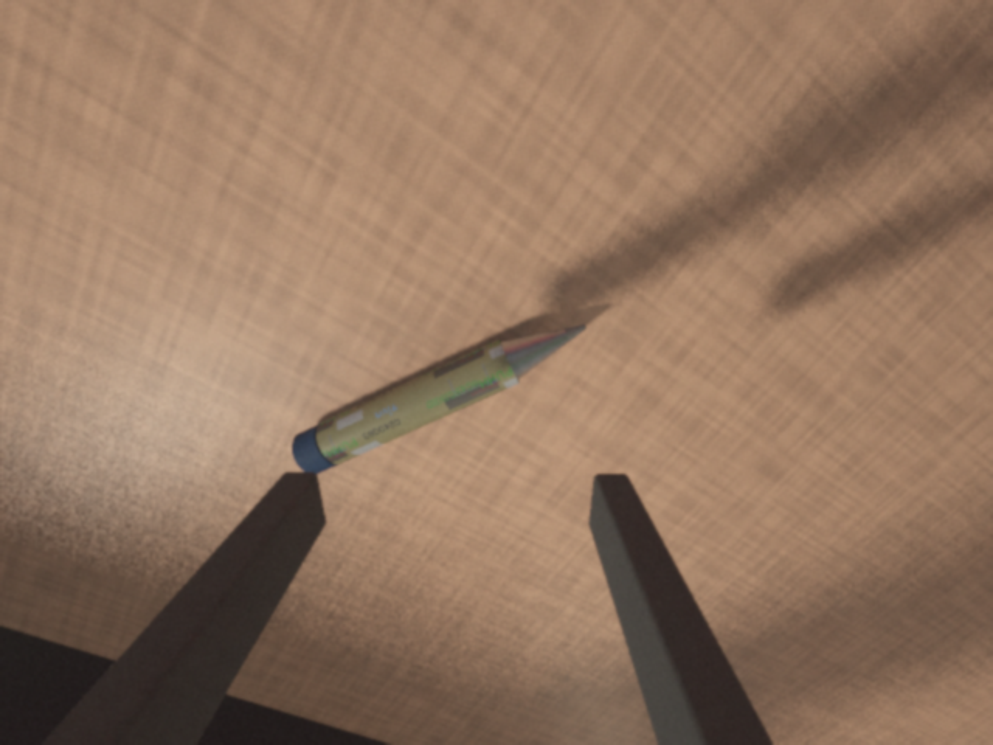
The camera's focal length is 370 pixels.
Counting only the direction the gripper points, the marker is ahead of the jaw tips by 4.5 cm.
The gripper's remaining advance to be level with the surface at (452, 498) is 6.3 cm.
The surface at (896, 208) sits 18.7 cm from the gripper's fingertips.
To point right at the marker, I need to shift 1.6 cm to the left and 0.7 cm up.
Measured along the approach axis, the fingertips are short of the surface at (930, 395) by 7.3 cm.
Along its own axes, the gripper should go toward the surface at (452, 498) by 1.0 cm to the left and 5.1 cm down.
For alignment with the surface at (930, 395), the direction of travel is right.
